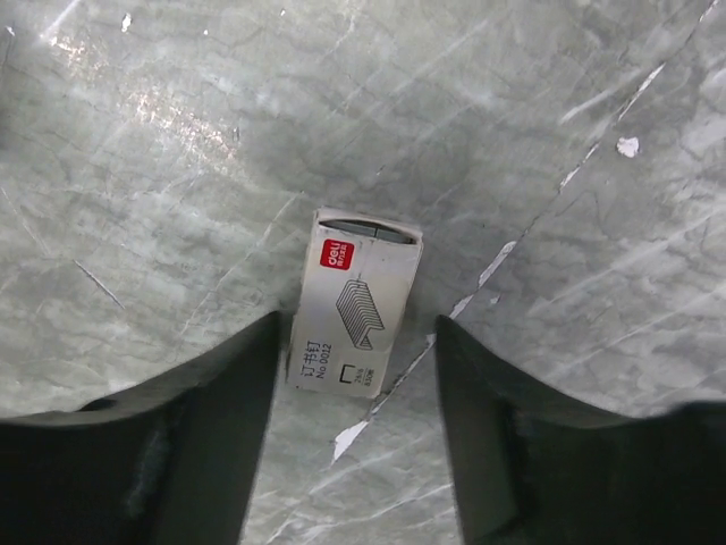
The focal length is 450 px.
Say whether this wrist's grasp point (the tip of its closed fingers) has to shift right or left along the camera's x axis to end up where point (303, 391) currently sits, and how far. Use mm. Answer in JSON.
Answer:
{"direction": "left", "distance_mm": 19}

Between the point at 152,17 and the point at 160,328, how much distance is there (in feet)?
0.31

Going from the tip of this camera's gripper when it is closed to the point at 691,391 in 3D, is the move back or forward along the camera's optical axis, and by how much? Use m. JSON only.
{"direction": "forward", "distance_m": 0.021}

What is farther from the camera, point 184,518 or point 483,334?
point 483,334

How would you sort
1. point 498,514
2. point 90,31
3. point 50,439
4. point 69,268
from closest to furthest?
point 50,439
point 498,514
point 90,31
point 69,268

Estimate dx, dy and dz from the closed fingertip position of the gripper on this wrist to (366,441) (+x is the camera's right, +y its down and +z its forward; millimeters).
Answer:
(4, 49, 26)

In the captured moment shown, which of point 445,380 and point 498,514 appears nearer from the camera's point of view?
point 498,514

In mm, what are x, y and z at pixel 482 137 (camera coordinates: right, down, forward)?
(32, -38, 129)

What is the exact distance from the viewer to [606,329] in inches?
6.20

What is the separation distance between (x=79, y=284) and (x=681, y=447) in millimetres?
161

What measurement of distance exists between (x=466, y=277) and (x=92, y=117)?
0.12 m

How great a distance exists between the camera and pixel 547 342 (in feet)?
0.52

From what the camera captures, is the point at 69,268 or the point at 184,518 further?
the point at 69,268

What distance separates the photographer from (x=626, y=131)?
5.10 inches

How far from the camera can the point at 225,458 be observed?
95 mm

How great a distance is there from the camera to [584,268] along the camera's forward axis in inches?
5.80

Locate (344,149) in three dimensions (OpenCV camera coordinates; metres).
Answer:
(-0.008, -0.035, 0.129)

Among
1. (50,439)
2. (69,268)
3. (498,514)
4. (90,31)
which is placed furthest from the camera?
(69,268)

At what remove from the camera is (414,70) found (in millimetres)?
121

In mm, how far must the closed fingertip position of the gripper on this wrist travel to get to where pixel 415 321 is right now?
21

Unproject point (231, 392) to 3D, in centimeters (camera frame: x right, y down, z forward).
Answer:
(-3.1, 2.7, 10.0)

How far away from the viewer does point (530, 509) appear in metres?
0.06

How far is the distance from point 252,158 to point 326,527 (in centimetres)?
16.0

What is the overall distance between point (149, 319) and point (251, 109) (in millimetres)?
78

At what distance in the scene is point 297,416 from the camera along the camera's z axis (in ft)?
0.55

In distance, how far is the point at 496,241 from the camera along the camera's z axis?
142mm

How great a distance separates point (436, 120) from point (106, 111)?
3.61 inches
